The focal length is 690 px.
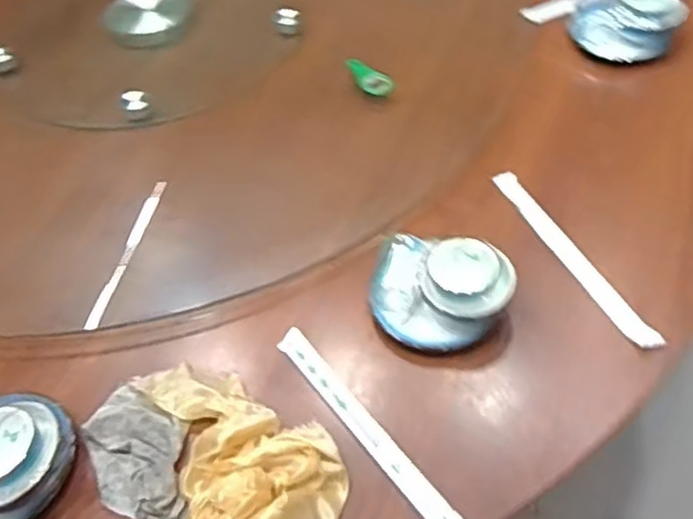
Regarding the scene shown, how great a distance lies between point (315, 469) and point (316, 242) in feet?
1.064

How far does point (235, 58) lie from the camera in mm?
1175

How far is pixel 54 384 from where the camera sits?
82.9 centimetres

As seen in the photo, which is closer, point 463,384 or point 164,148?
point 463,384

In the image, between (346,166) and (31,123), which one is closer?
(346,166)

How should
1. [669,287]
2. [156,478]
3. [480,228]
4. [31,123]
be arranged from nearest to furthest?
[156,478] → [669,287] → [480,228] → [31,123]

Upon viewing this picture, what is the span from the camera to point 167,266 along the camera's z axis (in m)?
0.910

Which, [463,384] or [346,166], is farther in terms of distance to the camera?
[346,166]

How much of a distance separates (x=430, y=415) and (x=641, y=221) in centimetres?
38.4

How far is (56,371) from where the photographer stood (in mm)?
836

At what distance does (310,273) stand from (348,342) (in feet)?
0.405

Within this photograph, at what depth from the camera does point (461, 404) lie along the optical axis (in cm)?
74.4

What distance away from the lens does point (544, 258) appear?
2.767ft

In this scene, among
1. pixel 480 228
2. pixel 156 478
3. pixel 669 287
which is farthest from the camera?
pixel 480 228

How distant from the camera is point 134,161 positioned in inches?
41.01

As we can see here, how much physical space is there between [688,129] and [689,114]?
36mm

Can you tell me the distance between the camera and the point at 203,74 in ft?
3.750

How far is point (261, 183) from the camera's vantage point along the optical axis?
99.3 centimetres

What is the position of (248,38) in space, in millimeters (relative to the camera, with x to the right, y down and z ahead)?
(-170, -387, 1206)

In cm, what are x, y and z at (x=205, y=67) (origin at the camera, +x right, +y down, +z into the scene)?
(-23.5, -32.1, 115.7)

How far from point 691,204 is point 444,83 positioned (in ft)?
1.377

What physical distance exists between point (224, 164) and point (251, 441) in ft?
1.491

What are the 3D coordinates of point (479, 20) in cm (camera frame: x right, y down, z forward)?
(23.6, -42.6, 120.2)
